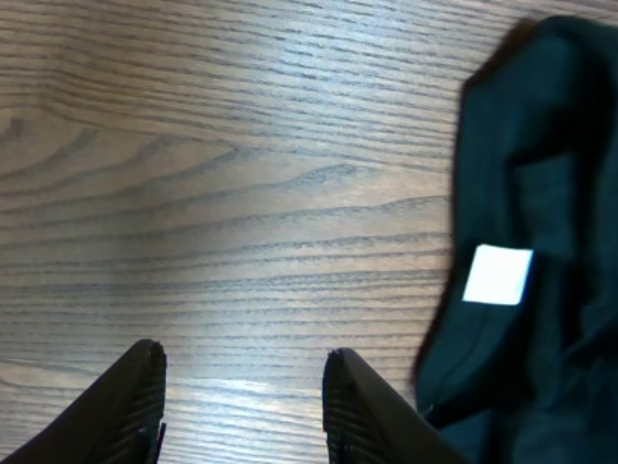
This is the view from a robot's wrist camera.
Which way to the black fabric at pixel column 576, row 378 from the tool tip, left or right? Right.
How far should the fingers shift up or down, in the wrist frame, to be in line with the black fabric? Down 5.0 in.
I need the approach-axis distance from the fingertips to the black fabric. 4.5 in.
